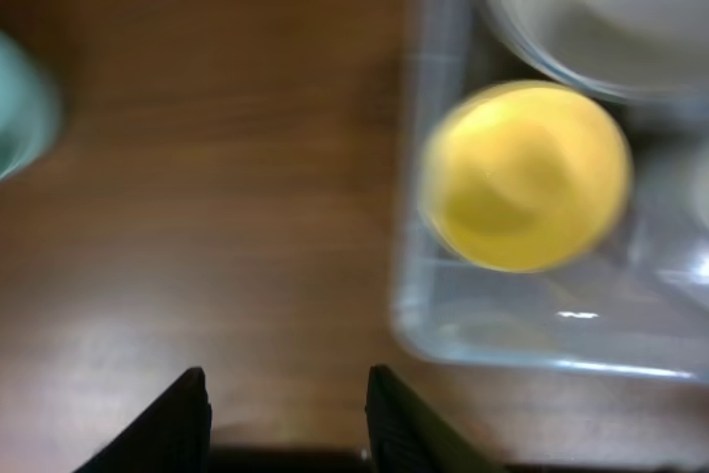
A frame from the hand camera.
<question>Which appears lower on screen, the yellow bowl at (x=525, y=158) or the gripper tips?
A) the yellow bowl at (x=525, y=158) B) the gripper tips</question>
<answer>B) the gripper tips</answer>
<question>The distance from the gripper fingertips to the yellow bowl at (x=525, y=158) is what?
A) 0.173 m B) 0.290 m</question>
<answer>B) 0.290 m</answer>
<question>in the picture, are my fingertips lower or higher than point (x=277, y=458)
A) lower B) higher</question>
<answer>B) higher</answer>
